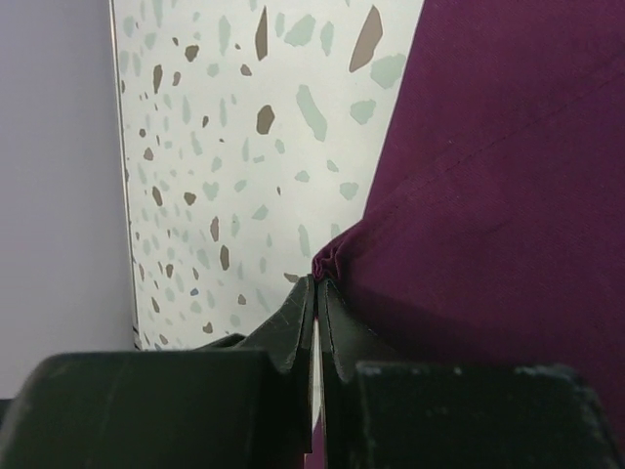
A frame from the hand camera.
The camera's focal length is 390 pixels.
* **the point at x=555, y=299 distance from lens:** 4.9 in
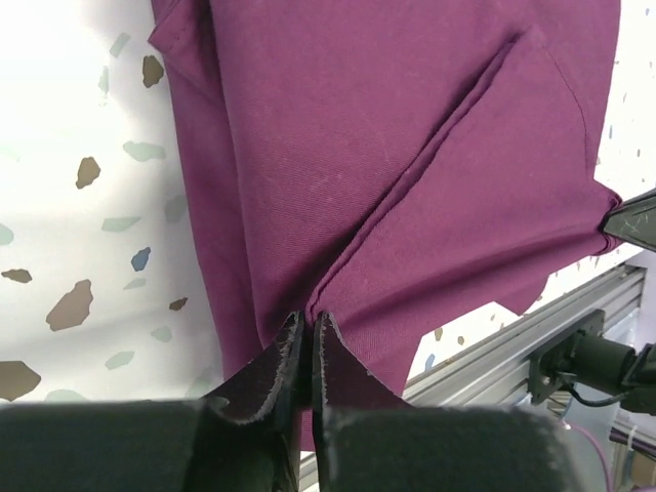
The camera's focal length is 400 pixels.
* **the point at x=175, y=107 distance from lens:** 6.6 in
